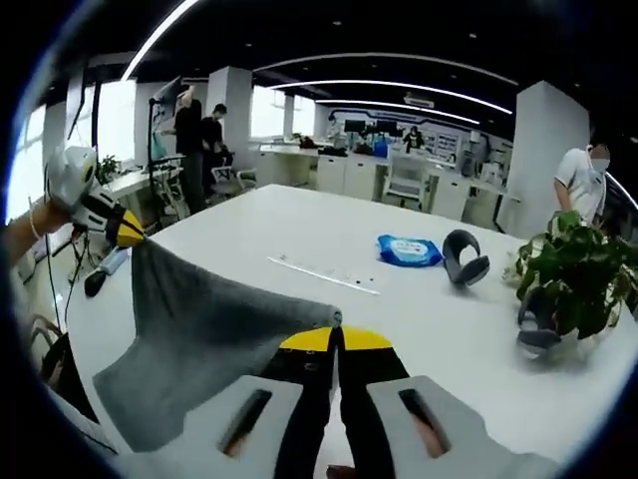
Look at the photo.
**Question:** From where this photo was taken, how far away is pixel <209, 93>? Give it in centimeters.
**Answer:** 316.5 cm

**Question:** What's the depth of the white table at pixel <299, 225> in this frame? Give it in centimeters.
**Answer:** 70.3 cm

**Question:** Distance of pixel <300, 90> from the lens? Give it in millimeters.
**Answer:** 5243 mm

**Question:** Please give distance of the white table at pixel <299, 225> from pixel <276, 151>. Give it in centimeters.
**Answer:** 263.6 cm

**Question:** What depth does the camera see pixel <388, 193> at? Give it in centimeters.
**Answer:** 253.4 cm

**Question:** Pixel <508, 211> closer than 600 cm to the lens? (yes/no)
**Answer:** yes

